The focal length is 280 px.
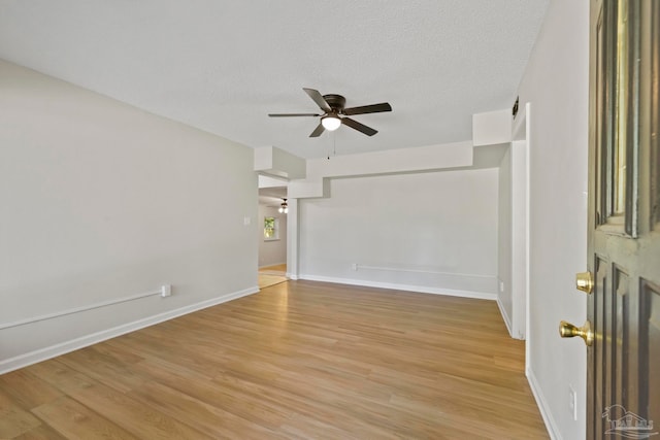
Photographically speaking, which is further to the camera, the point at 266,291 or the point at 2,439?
the point at 266,291

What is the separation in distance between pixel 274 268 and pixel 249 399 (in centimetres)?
651

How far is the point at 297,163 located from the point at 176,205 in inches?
92.7

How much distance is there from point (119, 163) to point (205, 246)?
4.80ft

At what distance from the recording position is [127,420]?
1664 millimetres

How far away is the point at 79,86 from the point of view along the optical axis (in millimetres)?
2596

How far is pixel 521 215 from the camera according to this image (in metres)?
2.71

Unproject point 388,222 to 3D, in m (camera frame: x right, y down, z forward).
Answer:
(1.08, 0.04, 5.11)

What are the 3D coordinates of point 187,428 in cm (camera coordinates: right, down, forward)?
(-83, 121, 161)

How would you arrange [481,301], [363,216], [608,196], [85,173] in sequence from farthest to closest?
[363,216] → [481,301] → [85,173] → [608,196]

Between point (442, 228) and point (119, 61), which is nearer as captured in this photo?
point (119, 61)

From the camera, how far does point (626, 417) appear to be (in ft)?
1.72

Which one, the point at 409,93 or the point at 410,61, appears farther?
the point at 409,93

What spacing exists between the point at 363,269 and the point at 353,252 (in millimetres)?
376

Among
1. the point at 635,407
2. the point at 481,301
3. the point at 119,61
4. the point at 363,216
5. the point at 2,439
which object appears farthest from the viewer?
the point at 363,216

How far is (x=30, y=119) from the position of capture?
231cm

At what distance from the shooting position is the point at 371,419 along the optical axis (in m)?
1.68

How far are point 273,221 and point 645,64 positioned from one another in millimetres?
9502

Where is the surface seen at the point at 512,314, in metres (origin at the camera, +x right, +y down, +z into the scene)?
(1.92, 1.00, 2.90)

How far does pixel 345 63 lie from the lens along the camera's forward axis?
7.18ft

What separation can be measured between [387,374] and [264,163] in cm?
356

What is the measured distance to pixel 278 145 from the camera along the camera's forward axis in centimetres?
453

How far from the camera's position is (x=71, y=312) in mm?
2557
